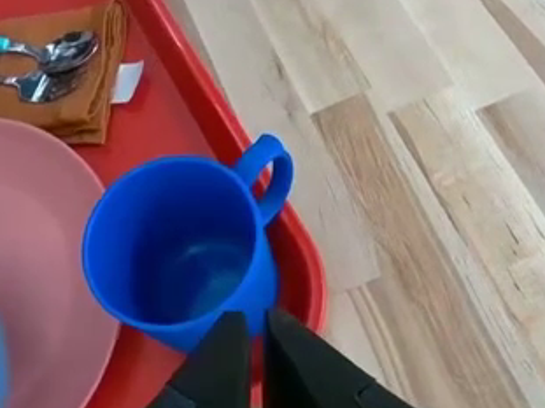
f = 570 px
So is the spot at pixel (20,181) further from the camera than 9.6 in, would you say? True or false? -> True
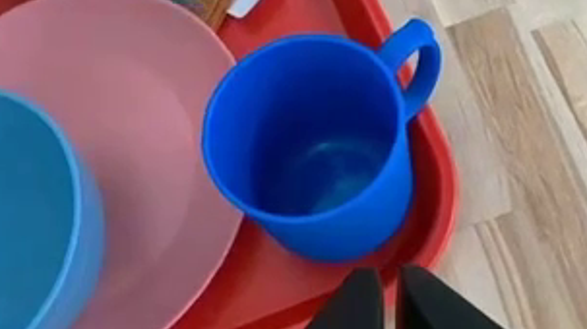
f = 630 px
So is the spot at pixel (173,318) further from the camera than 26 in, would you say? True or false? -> False
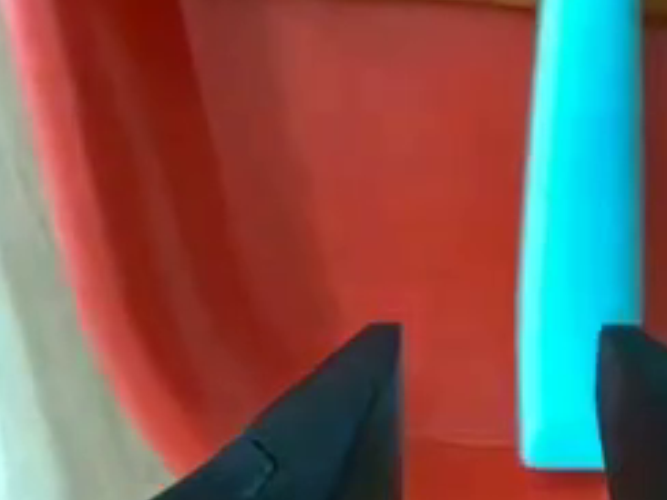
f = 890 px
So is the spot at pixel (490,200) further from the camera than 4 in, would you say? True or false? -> True
